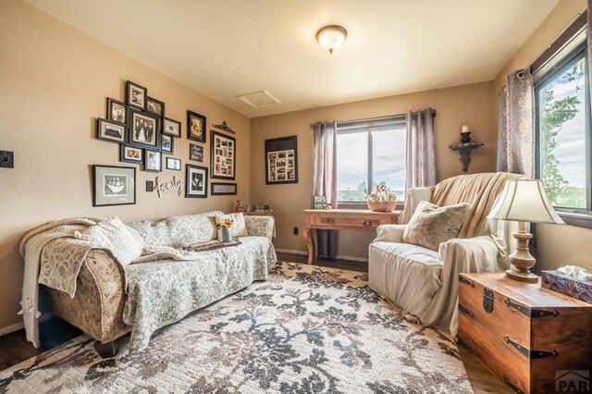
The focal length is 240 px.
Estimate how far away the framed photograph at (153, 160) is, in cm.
262.1
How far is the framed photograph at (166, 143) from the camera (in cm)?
278.3
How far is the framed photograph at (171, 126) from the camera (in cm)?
283.0
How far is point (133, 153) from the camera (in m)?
2.408
